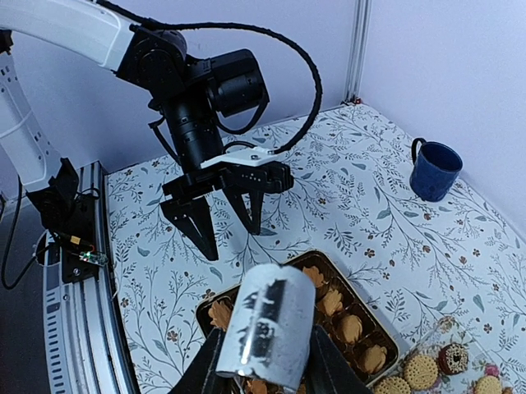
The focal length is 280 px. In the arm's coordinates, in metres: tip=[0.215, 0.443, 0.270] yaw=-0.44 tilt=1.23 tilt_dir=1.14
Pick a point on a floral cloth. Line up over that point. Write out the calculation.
Floral cloth: pixel (424, 262)
Going straight down, the gripper lands at: (267, 338)
Offset right in the image: about 0.248 m
Offset up in the image: about 0.171 m
Image right, in the arm's axes = (cos(yaw), sin(yaw)) = (cos(-0.44), sin(-0.44)) = (0.905, -0.426)
Image up, in the arm's axes = (-sin(yaw), cos(yaw)) = (0.426, 0.905)
Move = offset right * image right + offset up * image up = 0.248 * (0.905, -0.426) + 0.171 * (0.426, 0.905) = (0.297, 0.049) m
New position = tip + move = (0.215, 0.443) + (0.297, 0.049) = (0.512, 0.492) m
Distance to move = sqrt(0.297^2 + 0.049^2) = 0.301 m
Lined up already (within 0.02 m)? 0.301 >= 0.02, so no
